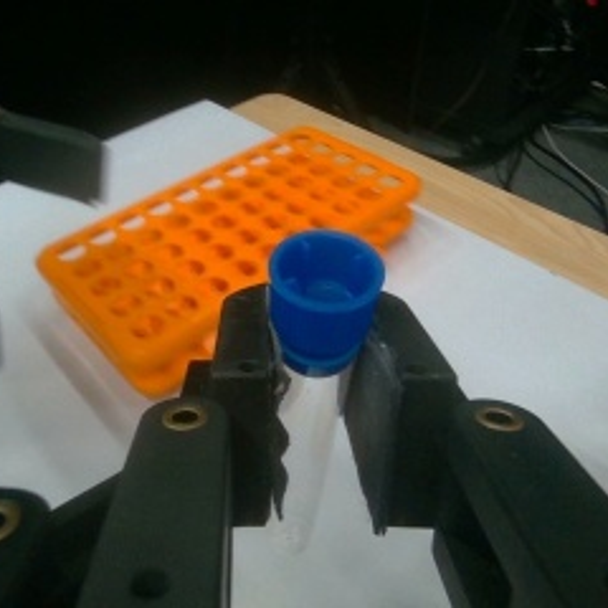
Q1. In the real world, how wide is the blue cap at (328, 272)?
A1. Best guess: 1.3 cm.

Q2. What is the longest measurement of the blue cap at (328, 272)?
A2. Roughly 1.9 cm at its longest.

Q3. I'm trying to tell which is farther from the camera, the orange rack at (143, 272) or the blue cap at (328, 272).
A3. The more distant is the orange rack.

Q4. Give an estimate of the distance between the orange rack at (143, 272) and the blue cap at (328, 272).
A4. About 27.3 cm, straight-line.

